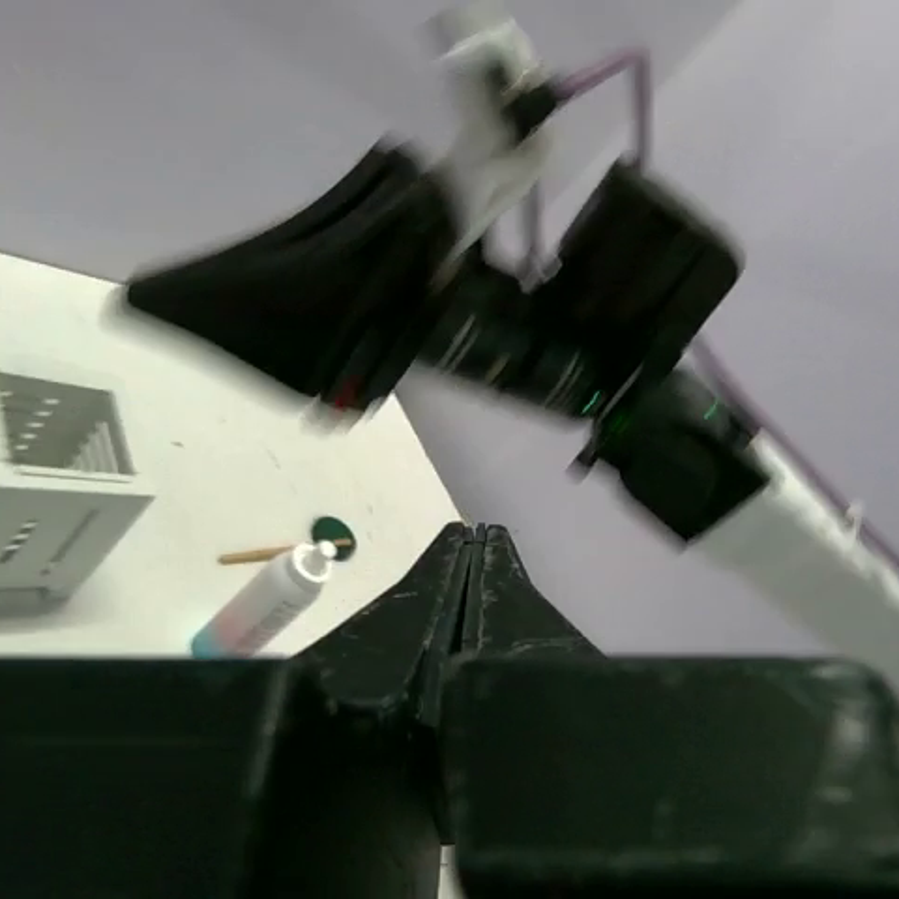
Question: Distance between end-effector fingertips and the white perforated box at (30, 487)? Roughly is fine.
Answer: Approximately 0.38 m.

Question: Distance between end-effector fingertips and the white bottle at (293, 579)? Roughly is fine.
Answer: Approximately 0.41 m.

